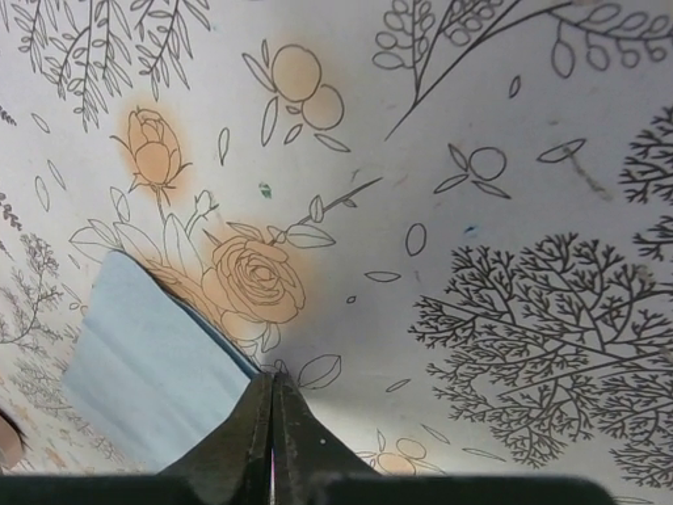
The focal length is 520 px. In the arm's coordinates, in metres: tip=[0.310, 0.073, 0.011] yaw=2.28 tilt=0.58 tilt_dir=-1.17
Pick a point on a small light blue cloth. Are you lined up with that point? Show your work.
Small light blue cloth: at (156, 379)
Going straight down, the gripper lands at: (277, 379)
Offset right in the picture ≈ -0.054 m
Offset up in the picture ≈ -0.030 m
Picture right, in the arm's axes = (cos(yaw), sin(yaw)) = (cos(2.28), sin(2.28)) = (-0.651, 0.759)
Picture up, in the arm's axes = (-sin(yaw), cos(yaw)) = (-0.759, -0.651)
Move = offset right × picture right + offset up × picture up = -0.054 × (-0.651, 0.759) + (-0.030) × (-0.759, -0.651) = (0.058, -0.021) m
New position = tip + move = (0.310, 0.073) + (0.058, -0.021) = (0.368, 0.052) m
Length of the move = √(0.058² + (-0.021)²) = 0.062 m
Lined up (within 0.02 m)? 0.062 ≥ 0.02, so no
